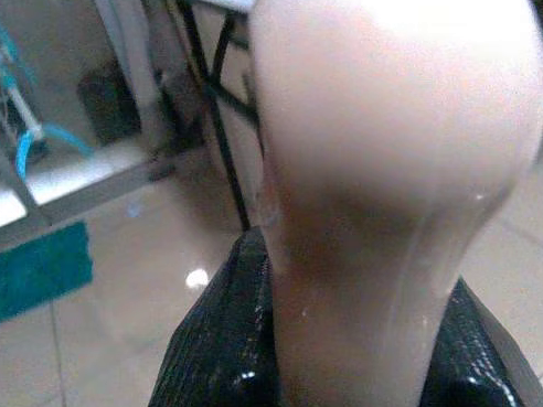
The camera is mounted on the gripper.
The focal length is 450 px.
### Determine the additional camera distance of the spot at (x=233, y=188) over the spot at (x=198, y=45). (Unit: cm) Just the number.
18.6

### what depth is the spot at (x=213, y=107) at
(Unit: cm) Just the number.
101.1

### Estimate the real-world distance between the spot at (x=139, y=71) and the spot at (x=115, y=23). (Unit: cm) Just the number.
14.4

